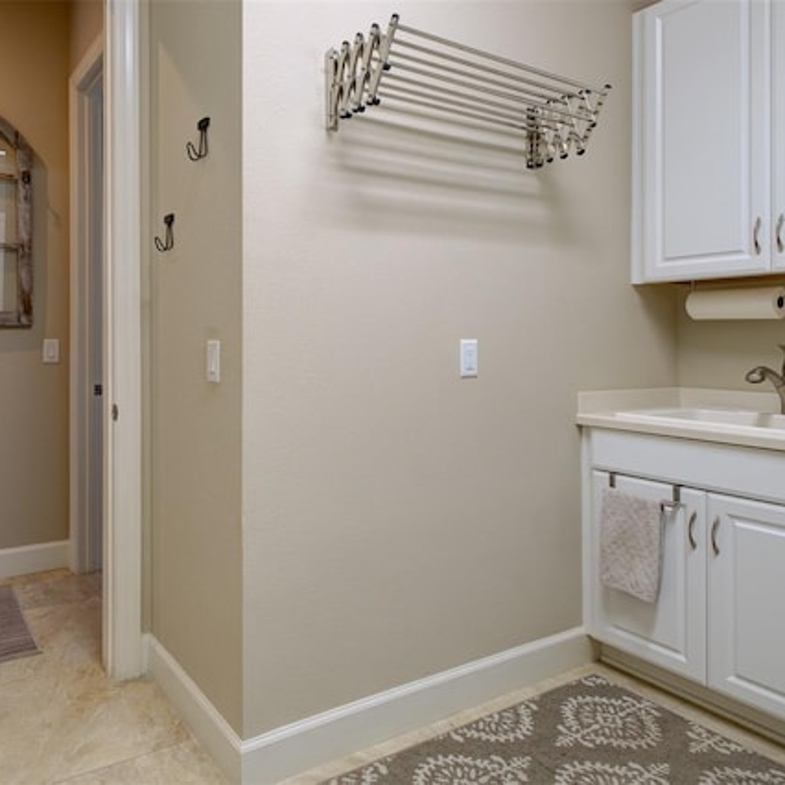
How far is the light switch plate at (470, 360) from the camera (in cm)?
205.7
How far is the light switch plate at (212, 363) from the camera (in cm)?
183.1
